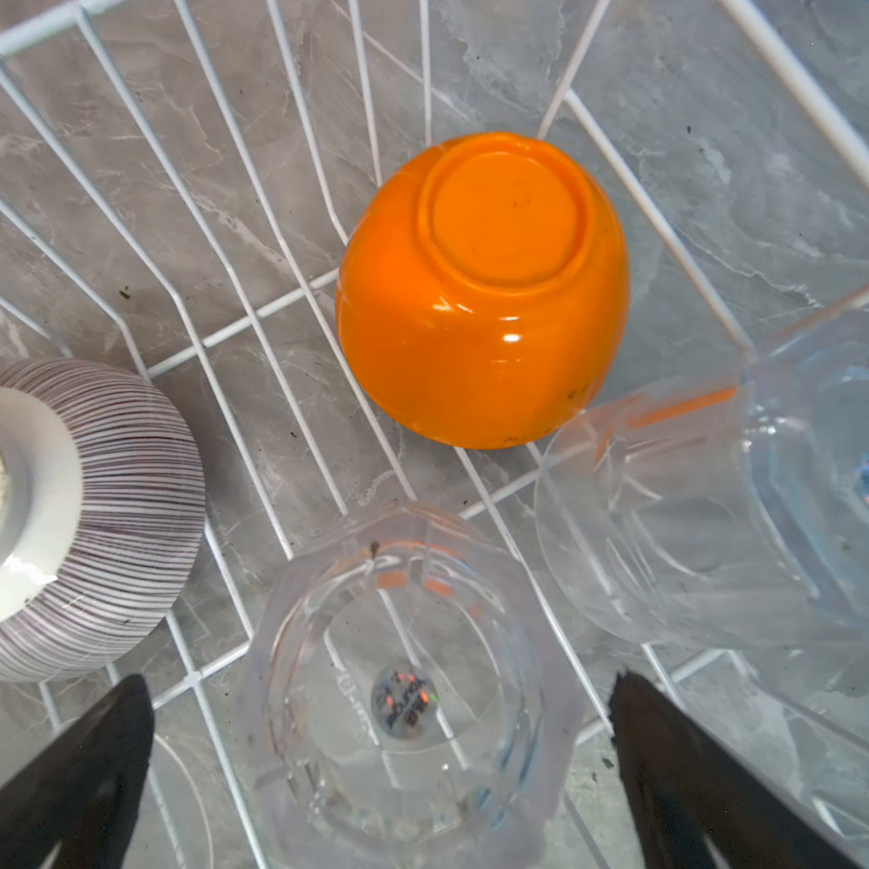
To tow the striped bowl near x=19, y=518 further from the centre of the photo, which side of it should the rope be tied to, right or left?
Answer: Left.
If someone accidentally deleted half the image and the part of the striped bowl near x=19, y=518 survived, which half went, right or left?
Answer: Right.
